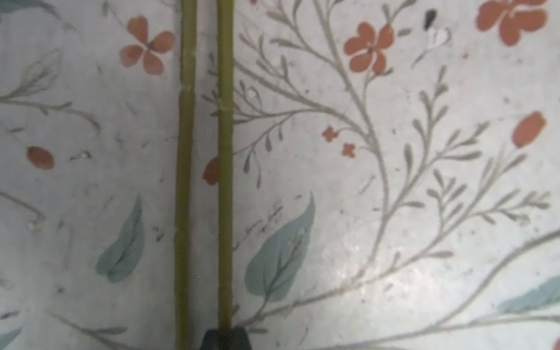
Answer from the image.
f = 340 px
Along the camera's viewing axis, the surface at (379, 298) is 107 millimeters out.
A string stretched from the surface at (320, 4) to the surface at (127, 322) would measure 101 millimeters.
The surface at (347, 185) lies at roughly 99 millimeters from the camera.
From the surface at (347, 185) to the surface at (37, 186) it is 88 millimeters.
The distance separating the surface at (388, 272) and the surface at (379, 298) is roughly 8 millimeters.
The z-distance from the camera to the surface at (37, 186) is 88 millimeters.
